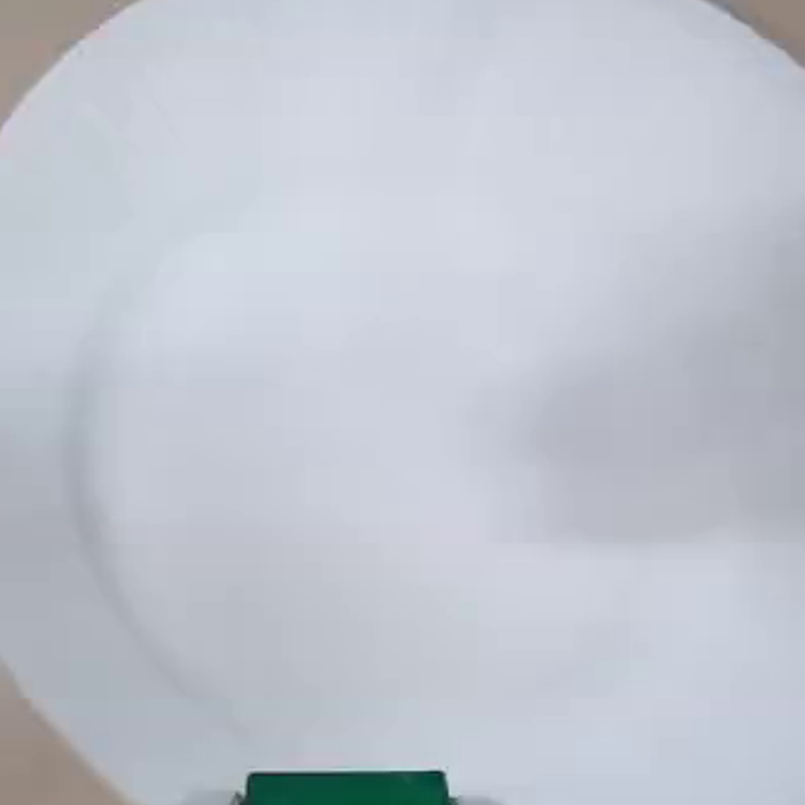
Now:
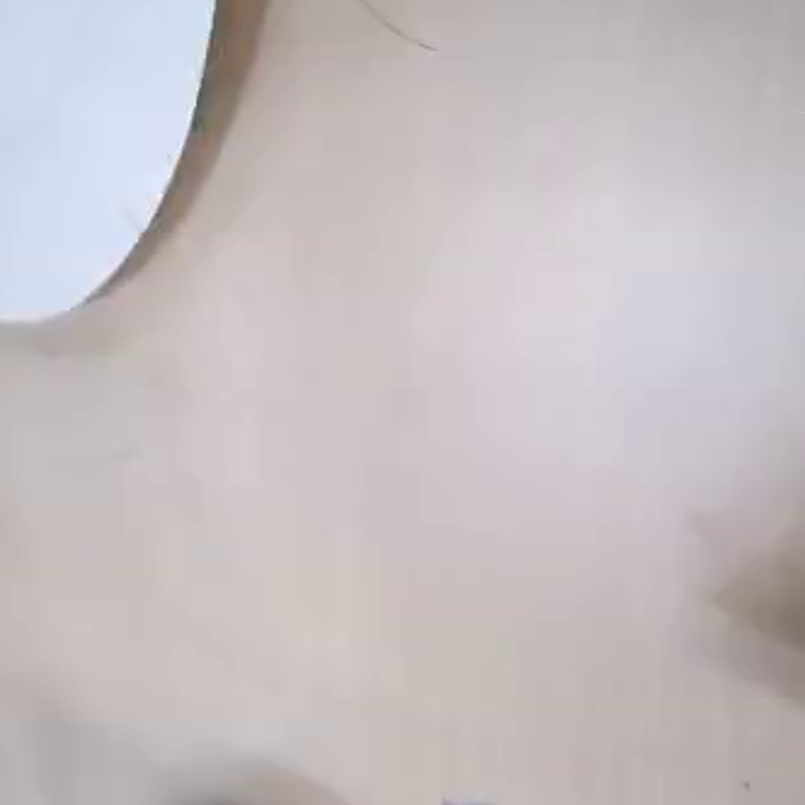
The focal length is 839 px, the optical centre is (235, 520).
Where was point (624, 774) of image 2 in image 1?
out of view
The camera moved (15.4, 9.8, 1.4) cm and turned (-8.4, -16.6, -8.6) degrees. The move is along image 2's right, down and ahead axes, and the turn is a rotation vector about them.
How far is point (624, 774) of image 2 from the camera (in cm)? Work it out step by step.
In image 1: out of view, so can't triangulate
Depth by eye ≈ 13.3 cm
